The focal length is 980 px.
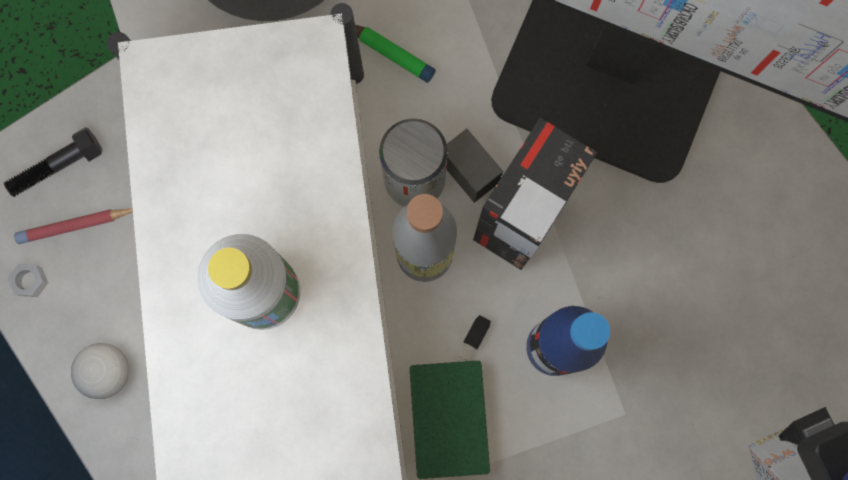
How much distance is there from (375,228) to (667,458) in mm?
387

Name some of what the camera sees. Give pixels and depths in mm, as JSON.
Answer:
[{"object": "plug", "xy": [475, 337], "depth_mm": 1014}, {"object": "box", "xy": [532, 193], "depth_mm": 872}]

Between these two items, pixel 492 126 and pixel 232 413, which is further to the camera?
pixel 492 126

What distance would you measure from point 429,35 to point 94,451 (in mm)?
568

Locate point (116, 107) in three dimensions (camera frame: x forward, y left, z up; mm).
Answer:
(1070, 337, 145)

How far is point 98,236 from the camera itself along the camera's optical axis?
104.6 cm

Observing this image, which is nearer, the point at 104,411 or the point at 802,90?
the point at 802,90

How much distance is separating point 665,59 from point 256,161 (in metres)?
0.471

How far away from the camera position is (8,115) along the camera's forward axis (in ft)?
5.944

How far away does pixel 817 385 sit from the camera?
1019 millimetres

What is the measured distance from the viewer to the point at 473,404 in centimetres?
98.3

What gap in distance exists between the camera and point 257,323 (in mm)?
799

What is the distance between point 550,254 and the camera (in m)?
1.042

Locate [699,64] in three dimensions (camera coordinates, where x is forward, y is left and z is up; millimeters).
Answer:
(1067, -301, 191)

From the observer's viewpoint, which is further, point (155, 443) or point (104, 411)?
point (104, 411)

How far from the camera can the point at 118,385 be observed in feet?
3.222

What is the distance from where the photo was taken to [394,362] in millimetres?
1023

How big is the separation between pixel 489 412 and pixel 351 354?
0.222 m
